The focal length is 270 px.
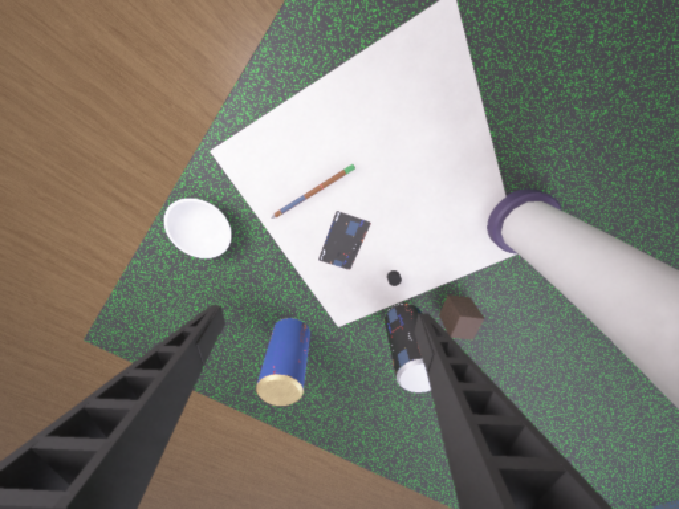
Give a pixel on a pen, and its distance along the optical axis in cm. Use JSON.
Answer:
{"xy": [313, 191], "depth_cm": 35.8}

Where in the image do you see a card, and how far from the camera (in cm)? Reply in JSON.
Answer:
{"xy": [344, 240], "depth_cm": 40.0}

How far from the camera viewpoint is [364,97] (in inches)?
12.33

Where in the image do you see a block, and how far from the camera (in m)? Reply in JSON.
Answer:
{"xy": [460, 317], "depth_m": 0.406}

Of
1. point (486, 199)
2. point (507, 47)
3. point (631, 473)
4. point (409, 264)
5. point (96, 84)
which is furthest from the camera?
point (96, 84)

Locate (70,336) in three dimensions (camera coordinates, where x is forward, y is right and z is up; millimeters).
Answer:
(1412, -1398, -424)

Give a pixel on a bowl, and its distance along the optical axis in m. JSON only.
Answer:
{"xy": [198, 228], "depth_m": 0.389}

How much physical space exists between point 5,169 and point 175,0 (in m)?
0.898

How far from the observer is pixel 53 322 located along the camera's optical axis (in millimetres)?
1368

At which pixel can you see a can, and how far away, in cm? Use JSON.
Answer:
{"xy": [406, 347], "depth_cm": 37.6}

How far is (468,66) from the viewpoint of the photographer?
0.299 m

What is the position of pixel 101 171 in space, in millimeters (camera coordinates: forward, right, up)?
(1011, -887, 309)

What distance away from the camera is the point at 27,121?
93.0 centimetres

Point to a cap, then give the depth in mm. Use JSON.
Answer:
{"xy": [394, 277], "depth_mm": 417}

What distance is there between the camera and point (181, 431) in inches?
72.36

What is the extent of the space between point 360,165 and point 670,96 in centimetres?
36.6

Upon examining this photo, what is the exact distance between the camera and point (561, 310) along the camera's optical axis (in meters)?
0.469

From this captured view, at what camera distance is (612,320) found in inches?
8.23

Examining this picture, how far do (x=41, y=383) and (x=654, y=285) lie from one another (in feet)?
8.309

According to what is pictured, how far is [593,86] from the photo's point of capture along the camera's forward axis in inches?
12.21

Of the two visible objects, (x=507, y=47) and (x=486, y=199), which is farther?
(x=486, y=199)

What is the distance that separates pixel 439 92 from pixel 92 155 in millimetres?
1227

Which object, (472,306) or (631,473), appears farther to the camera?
(631,473)
